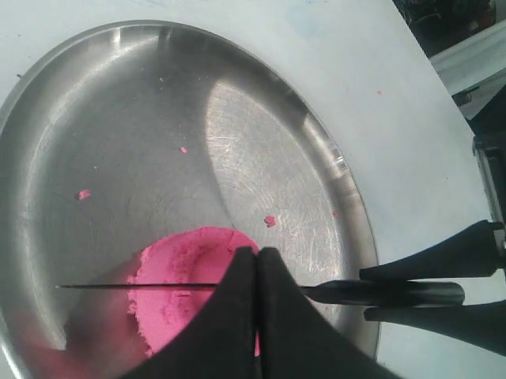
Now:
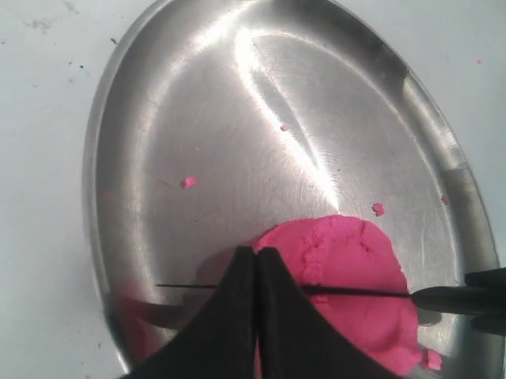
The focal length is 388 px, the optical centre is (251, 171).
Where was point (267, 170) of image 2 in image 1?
[163, 186]
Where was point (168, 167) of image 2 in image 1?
[63, 181]
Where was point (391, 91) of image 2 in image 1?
[291, 123]
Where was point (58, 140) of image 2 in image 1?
out of view
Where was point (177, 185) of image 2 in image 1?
[71, 197]
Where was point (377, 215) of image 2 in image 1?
[268, 226]
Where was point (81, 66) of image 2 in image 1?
out of view
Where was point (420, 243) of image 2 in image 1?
[309, 251]
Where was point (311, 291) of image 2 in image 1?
[178, 281]
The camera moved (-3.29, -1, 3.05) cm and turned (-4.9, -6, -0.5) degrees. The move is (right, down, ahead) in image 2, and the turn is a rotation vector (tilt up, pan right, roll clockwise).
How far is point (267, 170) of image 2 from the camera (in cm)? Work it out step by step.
Match in image 1: (163, 186)
Lens distortion: small
Corrected for the turn = (163, 186) rotated by (4.9, 6, 0.5) degrees = (205, 152)
Disparity in x = 205 - 267 = -62 px
Pixels from centre = 205 - 251 = -46 px
Depth = (focal length × move right - pixels from centre × move ahead) / disparity = (388 × (-3.29) - (-46) × 3.05) / (-62) = (-1276.52 - (-140.3)) / (-62) = -1136.22 / (-62) = 18.3 cm
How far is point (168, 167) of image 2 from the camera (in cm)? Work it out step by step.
Match in image 1: (63, 181)
Lens distortion: small
Corrected for the turn = (63, 181) rotated by (4.9, 6, 0.5) degrees = (111, 147)
Disparity in x = 111 - 168 = -57 px
Pixels from centre = 111 - 251 = -140 px
Depth = (focal length × move right - pixels from centre × move ahead) / disparity = (388 × (-3.29) - (-140) × 3.05) / (-57) = (-1276.52 - (-427)) / (-57) = -849.52 / (-57) = 14.9 cm
